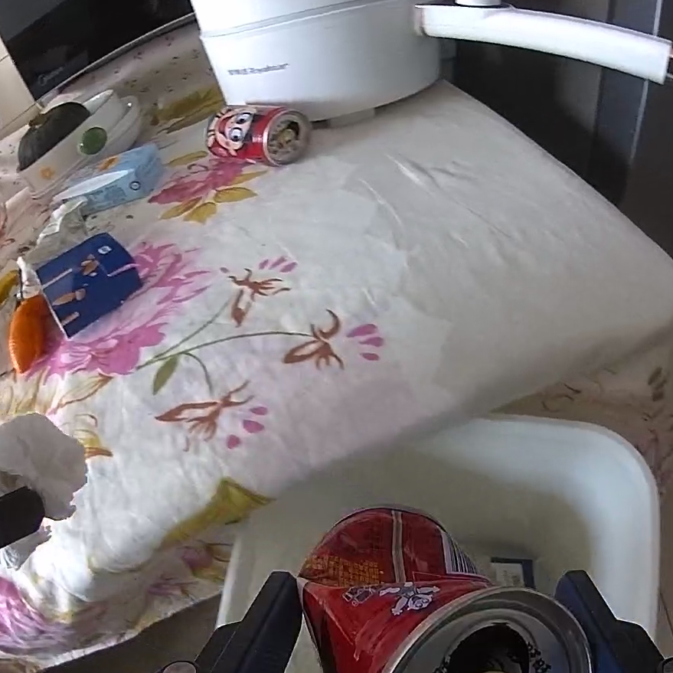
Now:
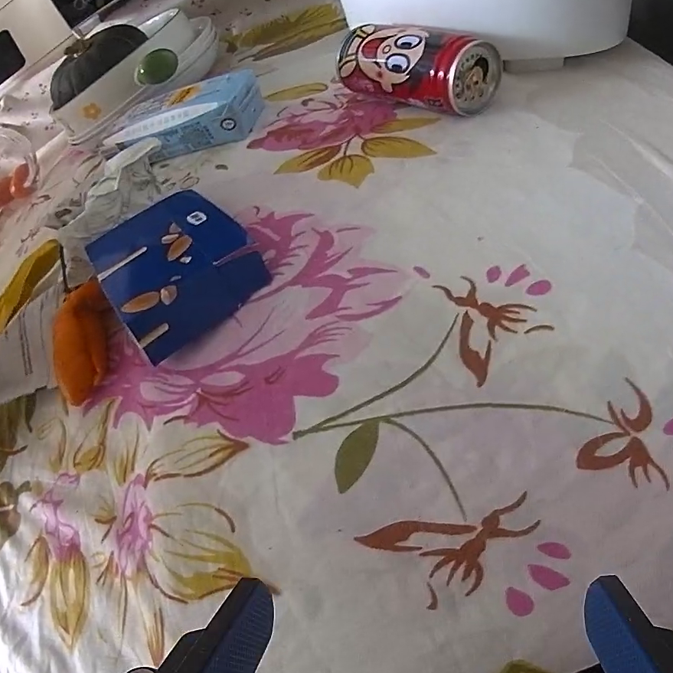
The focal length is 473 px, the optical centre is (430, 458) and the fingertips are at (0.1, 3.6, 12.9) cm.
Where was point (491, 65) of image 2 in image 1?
[302, 126]
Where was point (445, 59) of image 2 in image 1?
[262, 128]
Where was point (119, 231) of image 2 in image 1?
[57, 260]
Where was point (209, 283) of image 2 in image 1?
[105, 287]
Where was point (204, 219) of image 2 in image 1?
[109, 250]
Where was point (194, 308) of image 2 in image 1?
[95, 302]
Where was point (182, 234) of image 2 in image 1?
[94, 260]
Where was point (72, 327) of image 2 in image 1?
[23, 323]
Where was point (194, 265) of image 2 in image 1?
[97, 277]
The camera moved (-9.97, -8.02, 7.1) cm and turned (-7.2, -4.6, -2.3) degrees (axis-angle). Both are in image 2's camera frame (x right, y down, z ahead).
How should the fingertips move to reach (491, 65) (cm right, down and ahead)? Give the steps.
Same point in image 1: (302, 126)
Lens distortion: too large to triangulate
Depth by eye ≈ 19.1 cm
Right of the camera ≈ 3.4 cm
Down from the camera ≈ -21.6 cm
From the fingertips = (right, down, depth) - fingertips = (3.4, -21.6, 19.1) - (0.1, 3.6, 12.9) = (3.3, -25.2, 6.2) cm
Would closing now pinch that exact spot? no
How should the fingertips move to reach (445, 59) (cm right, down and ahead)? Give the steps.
Same point in image 1: (262, 128)
Lens distortion: too large to triangulate
Depth by eye ≈ 17.3 cm
Right of the camera ≈ 0.8 cm
Down from the camera ≈ -19.9 cm
From the fingertips = (right, down, depth) - fingertips = (0.8, -19.9, 17.3) - (0.1, 3.6, 12.9) = (0.7, -23.5, 4.4) cm
Would closing now pinch that exact spot? no
